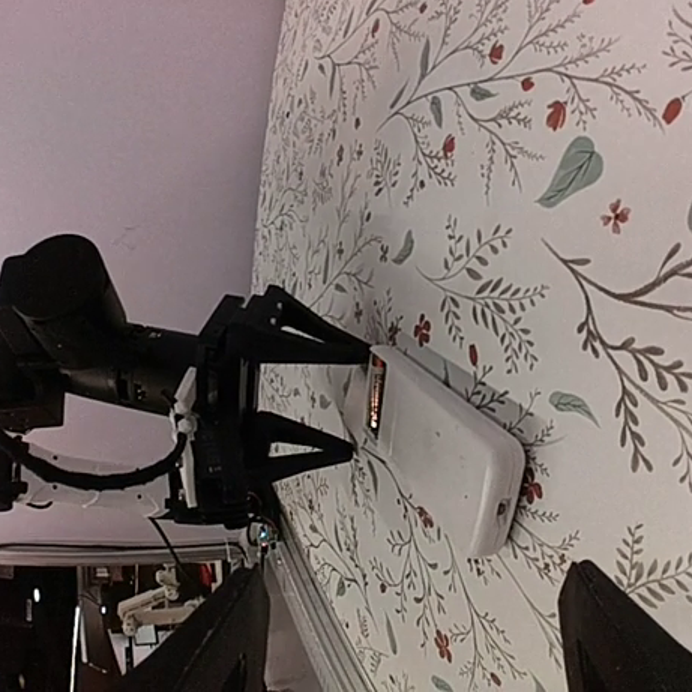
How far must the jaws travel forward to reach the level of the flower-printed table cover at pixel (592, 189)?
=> 9.8cm more.
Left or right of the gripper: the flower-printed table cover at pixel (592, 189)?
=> That's right.
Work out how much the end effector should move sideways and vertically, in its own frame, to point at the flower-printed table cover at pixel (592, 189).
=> Move the gripper 6.0cm right and 6.3cm up.
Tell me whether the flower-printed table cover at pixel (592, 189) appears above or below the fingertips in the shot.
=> The flower-printed table cover at pixel (592, 189) appears above the fingertips in the shot.
